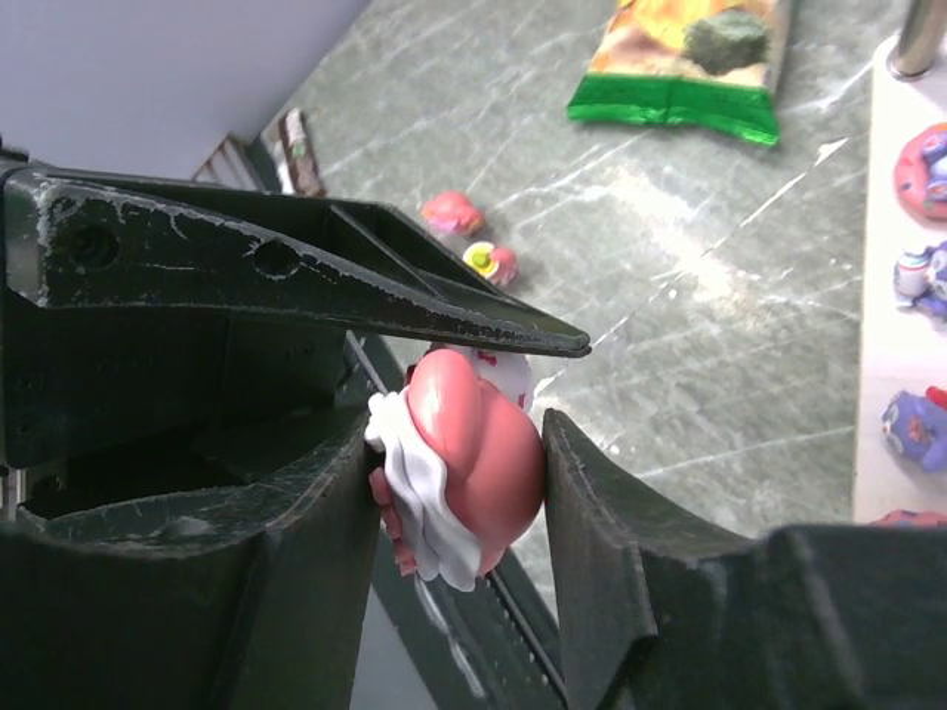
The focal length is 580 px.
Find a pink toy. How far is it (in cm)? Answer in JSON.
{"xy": [449, 213], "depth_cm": 54.3}
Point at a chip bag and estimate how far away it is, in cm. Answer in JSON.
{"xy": [675, 62], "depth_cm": 45.4}
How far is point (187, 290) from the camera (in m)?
0.114
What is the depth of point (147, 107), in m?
0.682
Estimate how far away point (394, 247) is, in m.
0.179
